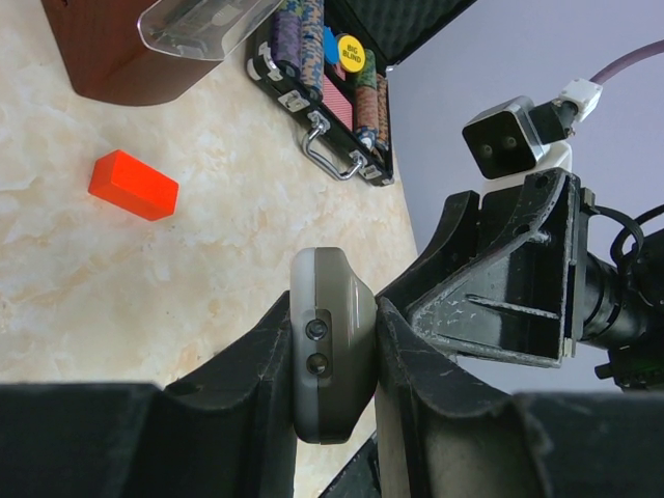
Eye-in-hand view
Prompt: Which has the lower depth value, point (490, 39) or the remote near (333, 363)?
A: point (490, 39) B: the remote near (333, 363)
Response: B

Prompt: How far apart are the remote near (333, 363) and point (569, 98) in real space, point to point?
A: 0.241m B: 0.499m
Response: A

Prompt: What's the camera's distance to point (450, 366)?
A: 0.060m B: 0.041m C: 0.028m D: 0.088m
Response: D

